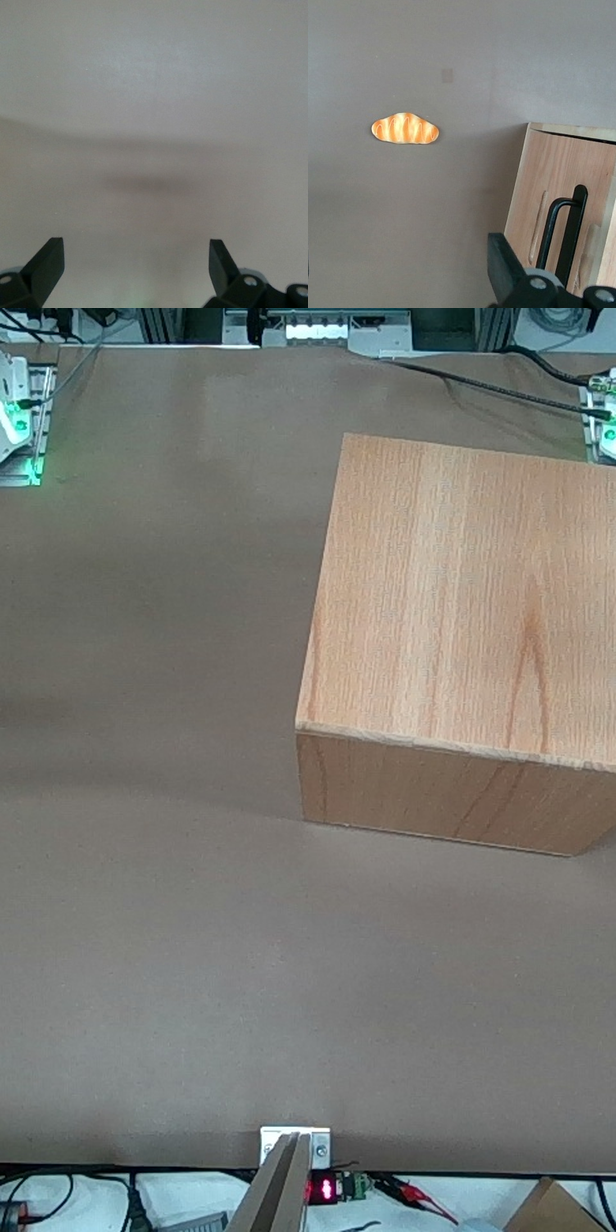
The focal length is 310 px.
What is the slim black handle at (572, 234)'s position relative to the fingertips, in the tool frame? Use inches. A rough figure will do. Don't use digits.
Right: eight inches; down: five inches; forward: eight inches.

